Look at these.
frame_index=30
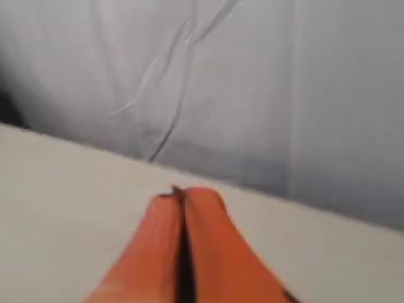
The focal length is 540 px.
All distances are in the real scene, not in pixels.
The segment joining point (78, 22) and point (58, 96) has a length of 0.174 m.
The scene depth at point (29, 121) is 1.008 m.
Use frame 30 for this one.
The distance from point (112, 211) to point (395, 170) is 0.381 m.
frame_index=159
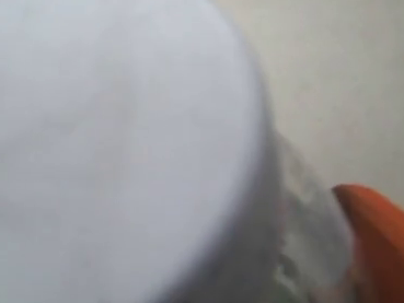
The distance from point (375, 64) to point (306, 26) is 0.048 m.
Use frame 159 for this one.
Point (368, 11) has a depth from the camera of 0.314 m.
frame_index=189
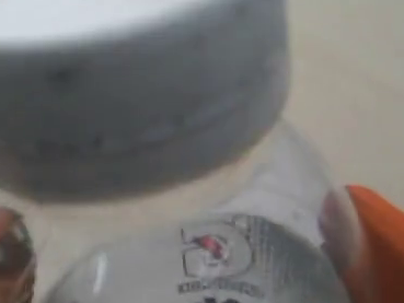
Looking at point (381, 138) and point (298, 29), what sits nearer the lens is point (381, 138).
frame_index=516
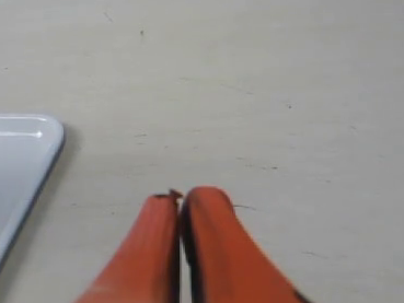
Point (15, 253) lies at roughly 0.351 m from the camera.
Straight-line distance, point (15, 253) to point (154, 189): 0.097 m.
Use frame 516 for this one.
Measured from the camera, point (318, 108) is 0.419 m away.
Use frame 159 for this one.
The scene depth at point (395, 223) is 0.102 m.
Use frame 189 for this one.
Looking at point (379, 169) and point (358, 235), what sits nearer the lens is point (358, 235).
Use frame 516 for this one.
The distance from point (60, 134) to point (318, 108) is 0.202 m.
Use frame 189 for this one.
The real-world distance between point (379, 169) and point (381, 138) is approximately 0.031 m.
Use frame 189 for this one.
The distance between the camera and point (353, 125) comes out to 0.462 m.
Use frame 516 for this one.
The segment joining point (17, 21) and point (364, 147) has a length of 0.398 m.
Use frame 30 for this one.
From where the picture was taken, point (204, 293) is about 0.083 m away.
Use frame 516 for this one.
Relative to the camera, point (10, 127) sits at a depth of 0.438 m.
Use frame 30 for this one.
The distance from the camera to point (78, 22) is 0.802 m.
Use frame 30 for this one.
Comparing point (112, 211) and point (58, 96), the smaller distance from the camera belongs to point (112, 211).
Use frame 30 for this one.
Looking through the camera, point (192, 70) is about 0.764 m away.
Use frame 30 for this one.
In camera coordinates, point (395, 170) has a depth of 0.719 m.
